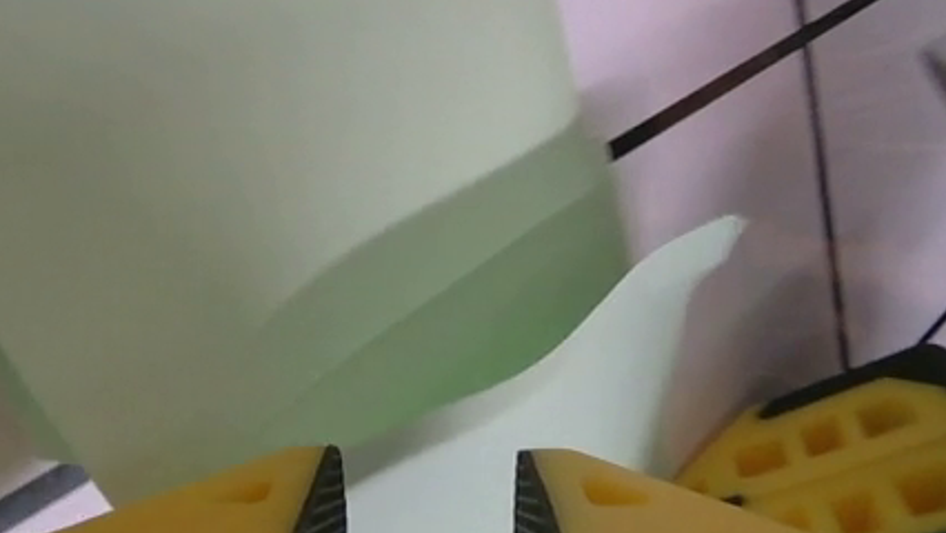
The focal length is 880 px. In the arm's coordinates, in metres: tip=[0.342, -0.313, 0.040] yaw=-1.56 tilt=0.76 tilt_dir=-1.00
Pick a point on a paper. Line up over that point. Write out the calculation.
Paper: pixel (156, 27)
Spot straight below the gripper: (282, 404)
Offset right in the picture ≈ -0.017 m
Offset up in the picture ≈ 0.049 m
Picture right, in the arm's axes = (cos(yaw), sin(yaw)) = (cos(-1.56), sin(-1.56)) = (0.011, -1.000)
Picture up, in the arm's axes = (-sin(yaw), cos(yaw)) = (1.000, 0.011)
Move = offset right × picture right + offset up × picture up = -0.017 × (0.011, -1.000) + 0.049 × (1.000, 0.011) = (0.049, 0.018) m
New position = tip + move = (0.342, -0.313) + (0.049, 0.018) = (0.391, -0.295) m
Length of the move = √(0.049² + 0.018²) = 0.052 m
Lined up before moving (within 0.02 m)? 0.052 ≥ 0.02, so no
